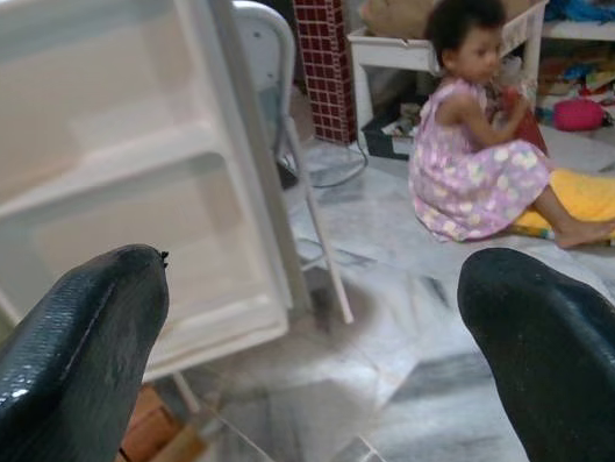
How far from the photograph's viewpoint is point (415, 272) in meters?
1.20

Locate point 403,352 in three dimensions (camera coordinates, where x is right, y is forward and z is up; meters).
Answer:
(0.204, 1.014, -0.259)

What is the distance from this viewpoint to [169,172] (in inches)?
23.90

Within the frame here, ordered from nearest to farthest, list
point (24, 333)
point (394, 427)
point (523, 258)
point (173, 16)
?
1. point (24, 333)
2. point (523, 258)
3. point (173, 16)
4. point (394, 427)

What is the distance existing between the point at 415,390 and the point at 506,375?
0.92m

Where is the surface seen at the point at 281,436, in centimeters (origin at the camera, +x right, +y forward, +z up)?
(-5.1, 90.7, -40.1)

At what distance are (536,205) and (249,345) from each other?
2.787ft

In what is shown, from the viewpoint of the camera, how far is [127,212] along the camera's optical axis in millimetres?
627

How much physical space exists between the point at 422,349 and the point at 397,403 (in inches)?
5.49

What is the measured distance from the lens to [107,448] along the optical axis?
7.1cm

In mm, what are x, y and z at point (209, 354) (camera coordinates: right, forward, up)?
(-155, 736, -195)

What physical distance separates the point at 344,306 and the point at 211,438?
0.40 meters

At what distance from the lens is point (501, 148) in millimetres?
1218

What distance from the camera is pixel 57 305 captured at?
2.63 inches

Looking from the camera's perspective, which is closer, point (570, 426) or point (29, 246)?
point (570, 426)

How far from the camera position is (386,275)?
3.963 feet

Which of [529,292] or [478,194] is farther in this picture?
[478,194]

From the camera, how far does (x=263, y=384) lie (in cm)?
100.7

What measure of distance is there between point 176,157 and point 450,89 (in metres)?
0.93

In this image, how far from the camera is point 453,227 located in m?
1.28

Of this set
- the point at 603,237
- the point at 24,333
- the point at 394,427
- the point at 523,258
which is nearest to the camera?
the point at 24,333

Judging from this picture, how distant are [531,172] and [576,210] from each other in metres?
0.15

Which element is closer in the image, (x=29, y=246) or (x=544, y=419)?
(x=544, y=419)
